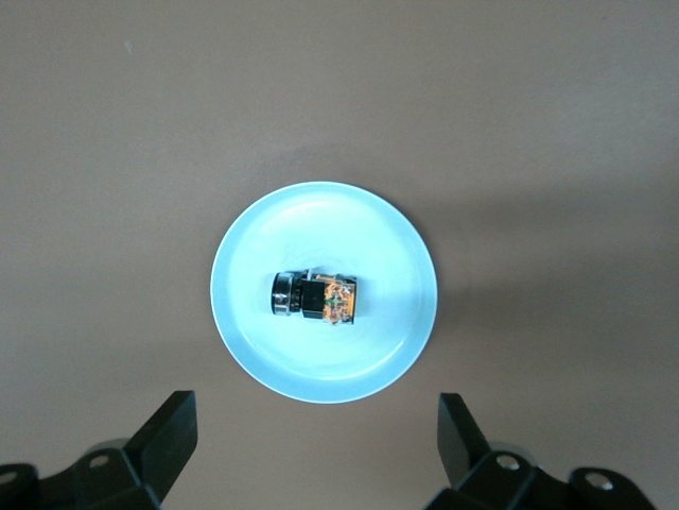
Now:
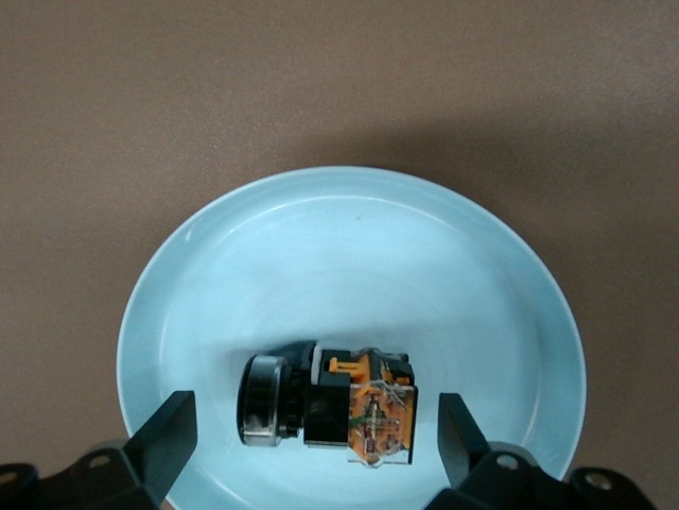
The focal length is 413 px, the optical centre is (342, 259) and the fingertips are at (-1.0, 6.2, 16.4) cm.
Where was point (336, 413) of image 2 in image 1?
[318, 295]
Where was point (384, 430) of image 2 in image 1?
[340, 306]
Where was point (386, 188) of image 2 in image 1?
[346, 193]
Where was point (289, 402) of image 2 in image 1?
[295, 290]
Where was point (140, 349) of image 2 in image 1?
[224, 269]
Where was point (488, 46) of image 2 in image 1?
[394, 131]
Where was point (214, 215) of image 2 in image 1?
[263, 204]
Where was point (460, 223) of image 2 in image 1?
[381, 211]
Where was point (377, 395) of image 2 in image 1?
[337, 288]
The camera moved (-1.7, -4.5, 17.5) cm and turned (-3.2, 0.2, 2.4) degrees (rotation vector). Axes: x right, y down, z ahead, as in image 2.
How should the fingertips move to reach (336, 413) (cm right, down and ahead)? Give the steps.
Match in image 1: (318, 295)
Lens distortion: small
With the camera's turn undone = (318, 295) rotated by (3.2, -0.2, -2.4) degrees = (318, 273)
Shift in y = 273 − 413 = -140 px
Pixels from centre = 273 − 259 = 14 px
Depth = (focal length × move down − pixels from centre × move ahead) / shift = (413 × (-4.5) − 14 × 17.5) / (-140) = (-1858.5 − 245) / (-140) = -2103.5 / (-140) = 15.0 cm
Right of the camera = (x − centre x) × depth / focal length = (336 − 342) × 15.0 / 413 = -0.2 cm
Down from the camera = (y − centre y) × depth / focal length = (413 − 259) × 15.0 / 413 = 5.6 cm
Offset = (right, down, depth) − fingertips = (-0.2, 5.6, 15.0) − (-1.0, 6.2, 16.4) = (0.8, -0.6, -1.4) cm
Between the fingers? yes
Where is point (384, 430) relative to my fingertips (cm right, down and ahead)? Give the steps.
Match in image 1: (340, 306)
Lens distortion: small
With the camera's turn undone = (340, 306) rotated by (3.2, -0.2, -2.4) degrees = (340, 283)
Shift in y = 283 − 430 = -147 px
Pixels from centre = 283 − 259 = 24 px
Depth = (focal length × move down − pixels from centre × move ahead) / shift = (413 × (-4.5) − 24 × 17.5) / (-147) = (-1858.5 − 420) / (-147) = -2278.5 / (-147) = 15.5 cm
Right of the camera = (x − centre x) × depth / focal length = (384 − 342) × 15.5 / 413 = 1.6 cm
Down from the camera = (y − centre y) × depth / focal length = (430 − 259) × 15.5 / 413 = 6.4 cm
Offset = (right, down, depth) − fingertips = (1.6, 6.4, 15.5) − (-1.0, 6.2, 16.4) = (2.6, 0.2, -0.9) cm
Between the fingers? maybe
